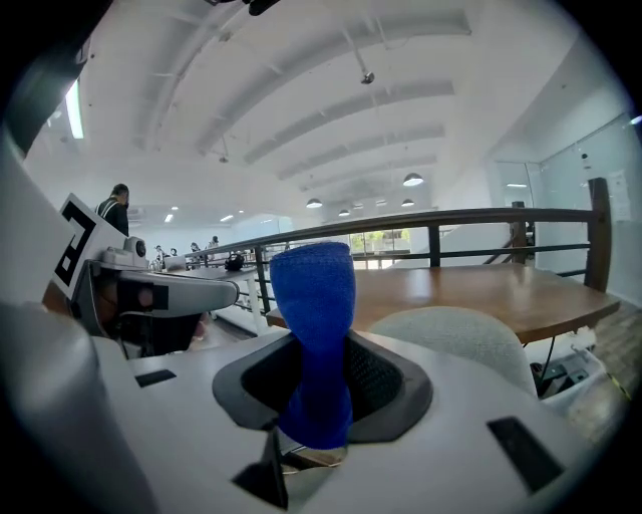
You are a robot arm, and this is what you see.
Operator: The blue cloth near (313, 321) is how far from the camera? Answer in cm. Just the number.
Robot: 8.8
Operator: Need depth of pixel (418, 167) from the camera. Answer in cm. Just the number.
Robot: 455.4
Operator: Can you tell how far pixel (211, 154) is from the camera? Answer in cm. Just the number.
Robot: 294.7
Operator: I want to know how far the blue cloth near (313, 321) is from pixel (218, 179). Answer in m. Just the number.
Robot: 5.275
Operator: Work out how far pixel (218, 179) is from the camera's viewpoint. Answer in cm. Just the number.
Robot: 372.7
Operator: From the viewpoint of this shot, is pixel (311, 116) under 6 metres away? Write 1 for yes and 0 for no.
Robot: 1
